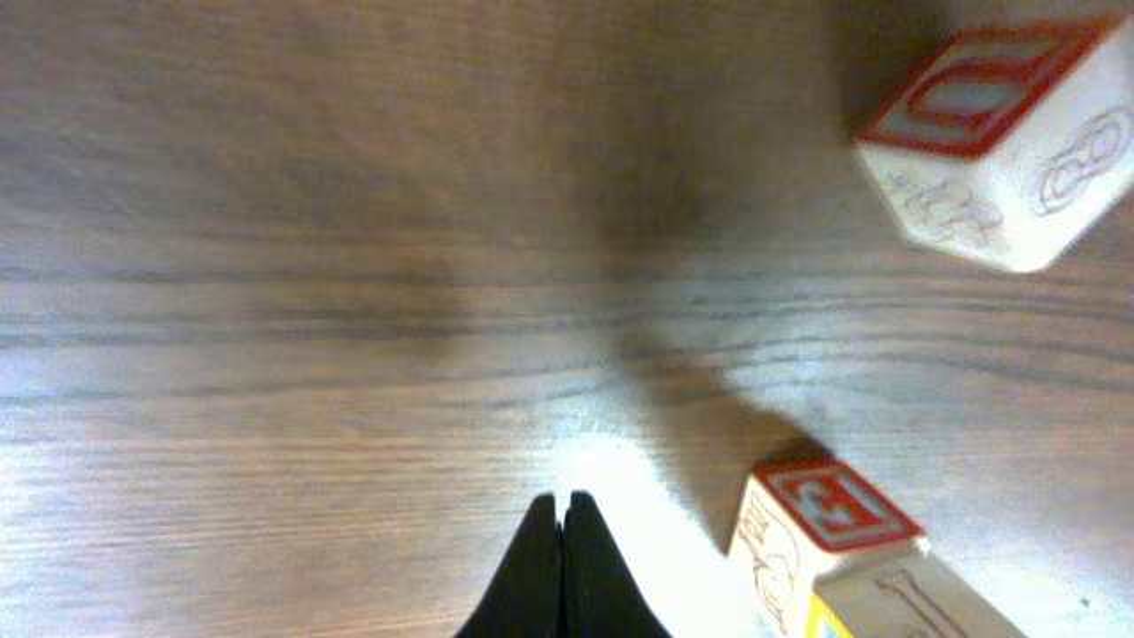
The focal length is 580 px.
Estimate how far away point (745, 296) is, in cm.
12.5
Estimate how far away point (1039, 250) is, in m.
0.103
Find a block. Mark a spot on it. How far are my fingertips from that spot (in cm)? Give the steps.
Where the fingertips would meet: at (563, 524), depth: about 9.5 cm
Block: at (821, 525), depth: about 13.2 cm
Ahead = object depth - fingertip depth = 13.2 - 9.5 = 3.7 cm
Right of the fingertips: about 5.9 cm
Down from the fingertips: about 1.4 cm
Total distance = sqrt(ahead^2 + right^2 + down^2) = sqrt(3.7^2 + 5.9^2 + 1.4^2) = 7.1 cm
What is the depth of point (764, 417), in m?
0.141
